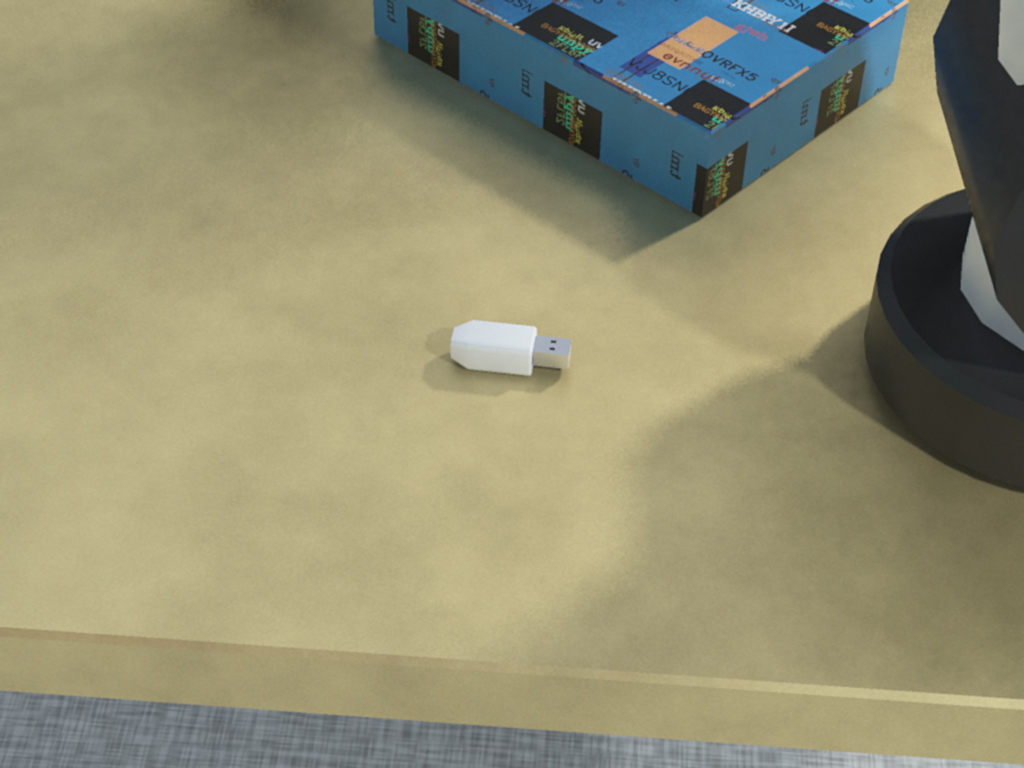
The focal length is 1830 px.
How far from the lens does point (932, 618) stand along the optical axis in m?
0.536

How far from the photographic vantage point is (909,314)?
0.581 m

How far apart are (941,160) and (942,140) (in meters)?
0.013

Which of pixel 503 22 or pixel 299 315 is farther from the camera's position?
pixel 503 22

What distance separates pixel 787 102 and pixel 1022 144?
7.00 inches

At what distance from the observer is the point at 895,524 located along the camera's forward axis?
1.847ft

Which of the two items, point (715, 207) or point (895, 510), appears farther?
point (715, 207)

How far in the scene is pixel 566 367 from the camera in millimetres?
606

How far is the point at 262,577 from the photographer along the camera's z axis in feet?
1.782

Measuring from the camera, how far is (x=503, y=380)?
606mm

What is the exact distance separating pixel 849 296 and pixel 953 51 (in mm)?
105

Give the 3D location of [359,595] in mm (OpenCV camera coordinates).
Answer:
(-45, 62, 539)

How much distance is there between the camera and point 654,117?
0.660 metres

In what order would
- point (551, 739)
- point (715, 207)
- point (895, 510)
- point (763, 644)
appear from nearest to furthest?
point (763, 644) → point (895, 510) → point (715, 207) → point (551, 739)

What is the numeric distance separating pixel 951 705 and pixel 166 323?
0.940 feet

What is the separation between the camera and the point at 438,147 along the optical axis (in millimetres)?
699

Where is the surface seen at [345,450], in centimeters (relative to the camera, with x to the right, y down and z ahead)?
(-5.3, 2.1, 58.2)
